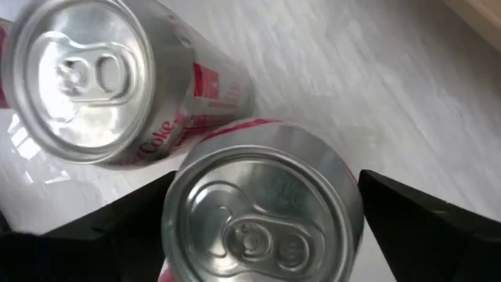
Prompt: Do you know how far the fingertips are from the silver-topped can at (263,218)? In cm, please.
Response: Approx. 3.7 cm.

